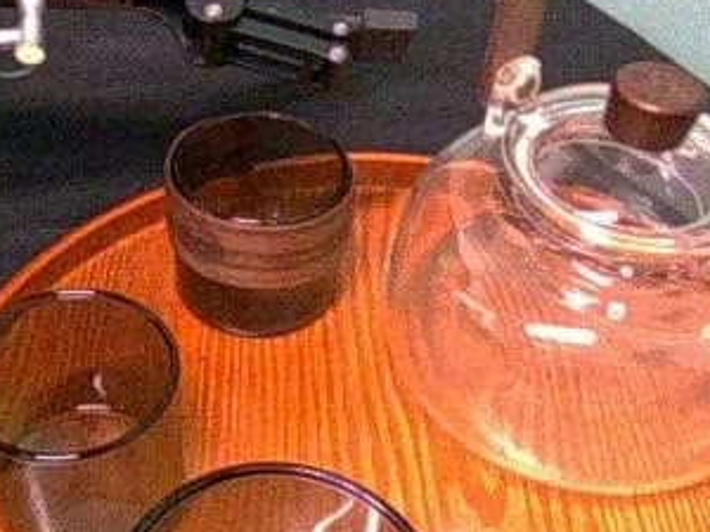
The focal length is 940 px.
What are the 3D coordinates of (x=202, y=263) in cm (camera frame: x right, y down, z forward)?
(-5.7, -0.1, 34.1)

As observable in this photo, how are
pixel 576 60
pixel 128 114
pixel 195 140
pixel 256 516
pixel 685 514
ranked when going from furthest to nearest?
1. pixel 576 60
2. pixel 128 114
3. pixel 195 140
4. pixel 685 514
5. pixel 256 516

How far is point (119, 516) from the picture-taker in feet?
0.88

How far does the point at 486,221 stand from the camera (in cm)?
30.3

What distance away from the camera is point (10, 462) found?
24.0 centimetres

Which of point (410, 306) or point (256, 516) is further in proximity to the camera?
point (410, 306)

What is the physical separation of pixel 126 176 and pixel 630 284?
0.800 feet

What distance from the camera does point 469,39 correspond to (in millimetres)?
542

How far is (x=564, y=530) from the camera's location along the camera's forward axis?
30.7cm

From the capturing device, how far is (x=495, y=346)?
29.7 centimetres

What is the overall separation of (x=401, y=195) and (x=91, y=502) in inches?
8.69

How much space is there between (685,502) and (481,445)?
7.0 cm

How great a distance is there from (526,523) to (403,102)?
251mm

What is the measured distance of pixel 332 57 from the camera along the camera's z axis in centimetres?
31.4

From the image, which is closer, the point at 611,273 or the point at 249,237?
the point at 611,273

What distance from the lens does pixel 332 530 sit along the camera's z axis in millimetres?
196

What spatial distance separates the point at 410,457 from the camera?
0.32 metres

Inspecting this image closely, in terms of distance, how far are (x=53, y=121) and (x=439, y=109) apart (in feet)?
0.64

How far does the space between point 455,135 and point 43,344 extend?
0.25 metres

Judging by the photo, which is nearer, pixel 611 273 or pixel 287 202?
pixel 611 273

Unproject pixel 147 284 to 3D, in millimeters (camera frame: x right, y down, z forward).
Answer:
(-85, 8, 376)

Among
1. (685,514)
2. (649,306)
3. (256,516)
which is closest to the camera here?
(256,516)

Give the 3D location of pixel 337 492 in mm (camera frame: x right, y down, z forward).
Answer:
(-4, 47, 191)
